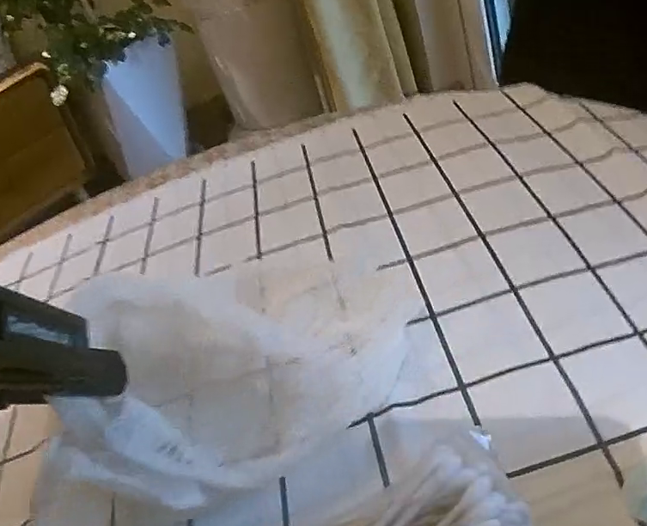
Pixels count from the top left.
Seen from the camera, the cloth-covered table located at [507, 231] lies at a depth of three hundred twenty-two millimetres.
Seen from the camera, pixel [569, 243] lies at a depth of three hundred one millimetres.
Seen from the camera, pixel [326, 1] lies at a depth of one thousand four hundred millimetres.
